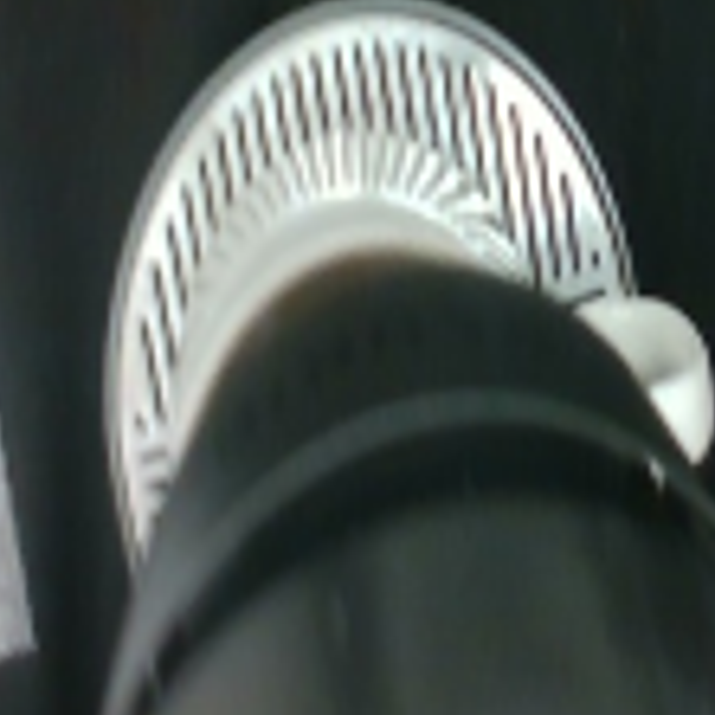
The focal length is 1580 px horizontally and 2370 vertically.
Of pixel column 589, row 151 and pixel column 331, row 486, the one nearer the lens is pixel column 331, row 486.
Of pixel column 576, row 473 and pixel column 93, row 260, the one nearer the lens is pixel column 576, row 473.
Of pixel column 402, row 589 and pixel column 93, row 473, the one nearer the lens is pixel column 402, row 589.
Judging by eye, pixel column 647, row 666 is 16cm from the camera.
